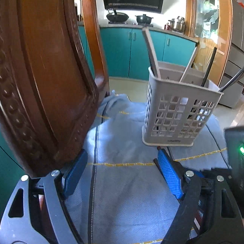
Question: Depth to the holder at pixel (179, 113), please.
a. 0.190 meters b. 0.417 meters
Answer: a. 0.190 meters

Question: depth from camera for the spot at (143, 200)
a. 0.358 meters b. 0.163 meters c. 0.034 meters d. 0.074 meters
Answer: b. 0.163 meters

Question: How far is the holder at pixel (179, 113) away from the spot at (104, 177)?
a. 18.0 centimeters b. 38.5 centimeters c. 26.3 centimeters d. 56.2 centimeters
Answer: a. 18.0 centimeters

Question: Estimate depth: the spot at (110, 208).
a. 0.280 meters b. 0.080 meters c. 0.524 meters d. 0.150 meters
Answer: d. 0.150 meters

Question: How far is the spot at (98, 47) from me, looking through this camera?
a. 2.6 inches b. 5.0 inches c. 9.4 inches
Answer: c. 9.4 inches

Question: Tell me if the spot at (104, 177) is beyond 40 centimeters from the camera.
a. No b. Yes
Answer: a. No

